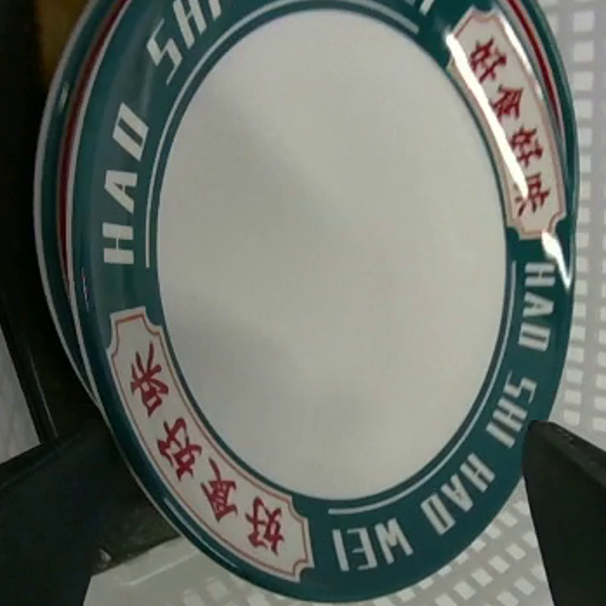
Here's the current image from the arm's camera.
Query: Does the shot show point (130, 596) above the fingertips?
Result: no
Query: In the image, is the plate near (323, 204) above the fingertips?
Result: yes
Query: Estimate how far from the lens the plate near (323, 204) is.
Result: approximately 0.19m
